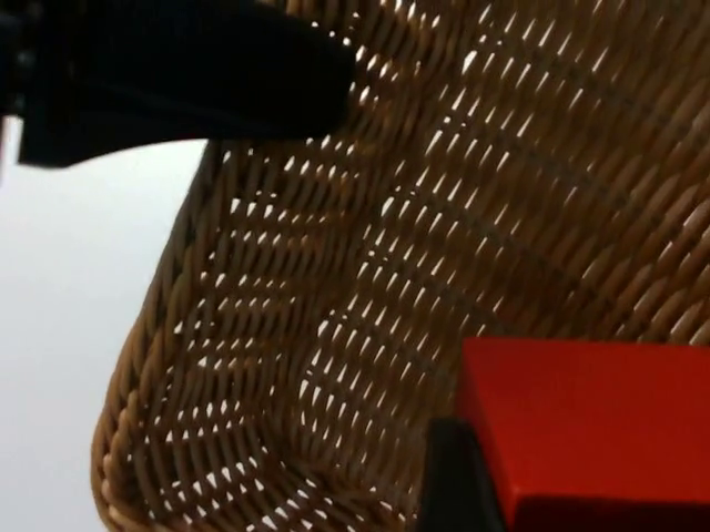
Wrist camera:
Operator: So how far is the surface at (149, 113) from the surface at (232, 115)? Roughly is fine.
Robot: 2 centimeters
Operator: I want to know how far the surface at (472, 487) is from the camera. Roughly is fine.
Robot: 9 centimeters
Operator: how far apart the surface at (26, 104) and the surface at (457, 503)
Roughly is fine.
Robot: 11 centimeters
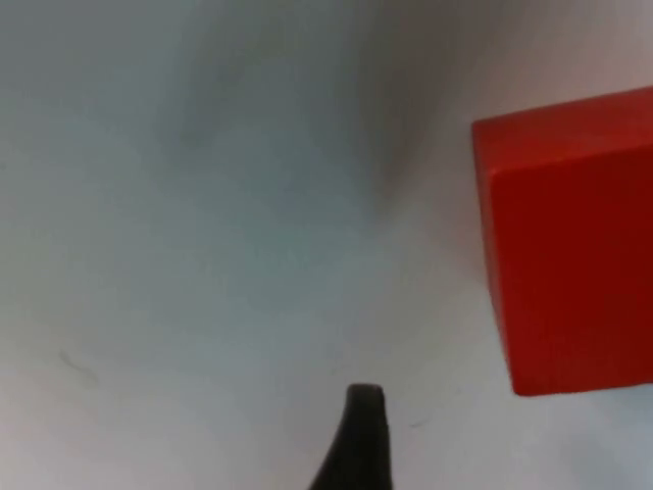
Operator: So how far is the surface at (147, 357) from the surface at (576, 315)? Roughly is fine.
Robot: 13 centimeters
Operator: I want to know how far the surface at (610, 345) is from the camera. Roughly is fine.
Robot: 12 centimeters
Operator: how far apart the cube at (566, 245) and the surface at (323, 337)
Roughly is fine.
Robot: 9 centimeters
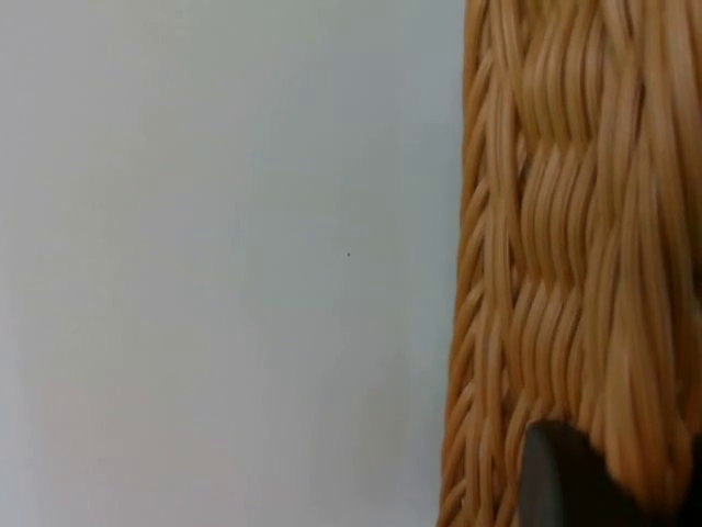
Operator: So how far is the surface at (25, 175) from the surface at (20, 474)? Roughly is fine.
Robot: 9 centimeters
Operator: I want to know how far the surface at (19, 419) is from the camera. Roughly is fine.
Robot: 20 centimeters
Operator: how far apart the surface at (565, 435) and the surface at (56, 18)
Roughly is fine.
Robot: 17 centimeters
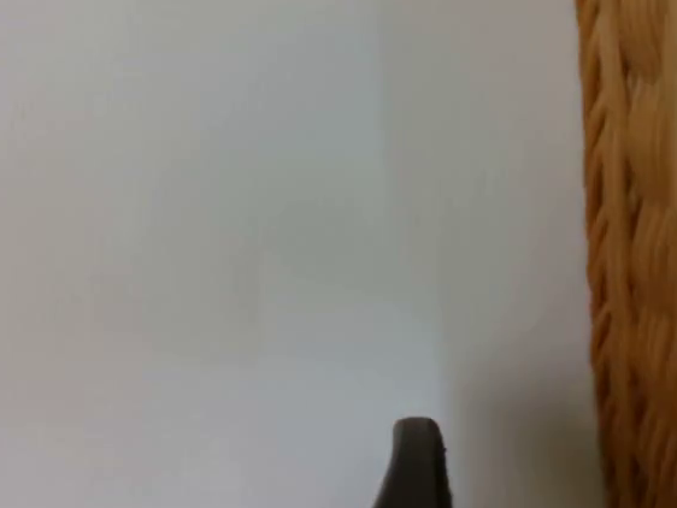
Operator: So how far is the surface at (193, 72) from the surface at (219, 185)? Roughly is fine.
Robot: 2 centimeters
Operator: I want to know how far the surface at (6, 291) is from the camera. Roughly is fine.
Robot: 14 centimeters
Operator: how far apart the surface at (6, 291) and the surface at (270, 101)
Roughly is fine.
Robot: 6 centimeters
